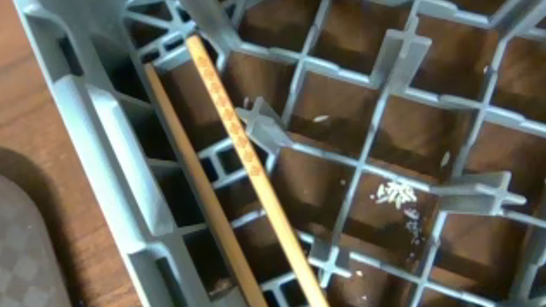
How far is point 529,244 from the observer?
24.9 centimetres

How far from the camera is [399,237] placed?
0.870 ft

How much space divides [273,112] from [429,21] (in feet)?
0.26

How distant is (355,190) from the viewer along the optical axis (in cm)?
25.8

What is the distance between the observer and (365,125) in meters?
0.27

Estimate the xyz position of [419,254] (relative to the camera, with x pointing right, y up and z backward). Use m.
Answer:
(0.060, -0.043, -0.255)

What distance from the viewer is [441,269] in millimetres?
263

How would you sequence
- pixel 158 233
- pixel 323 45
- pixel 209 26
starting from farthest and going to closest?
1. pixel 323 45
2. pixel 209 26
3. pixel 158 233

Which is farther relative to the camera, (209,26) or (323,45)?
(323,45)

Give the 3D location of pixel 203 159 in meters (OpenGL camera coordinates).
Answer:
(-0.033, -0.003, -0.263)

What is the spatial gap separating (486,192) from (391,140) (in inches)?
3.68

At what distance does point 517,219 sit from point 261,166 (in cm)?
10.6

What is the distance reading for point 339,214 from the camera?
26.0 cm

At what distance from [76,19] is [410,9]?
15.0cm

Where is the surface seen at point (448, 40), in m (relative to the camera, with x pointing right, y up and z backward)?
(0.076, 0.050, -0.269)

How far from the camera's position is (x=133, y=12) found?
274mm

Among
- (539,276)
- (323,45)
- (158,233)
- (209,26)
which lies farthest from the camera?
(323,45)

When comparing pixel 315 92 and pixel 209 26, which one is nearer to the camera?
pixel 209 26

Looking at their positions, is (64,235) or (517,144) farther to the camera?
(64,235)

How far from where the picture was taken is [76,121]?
185mm

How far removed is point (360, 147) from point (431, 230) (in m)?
0.05

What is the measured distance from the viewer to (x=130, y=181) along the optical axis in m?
0.19

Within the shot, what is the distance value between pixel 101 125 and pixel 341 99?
0.401 feet
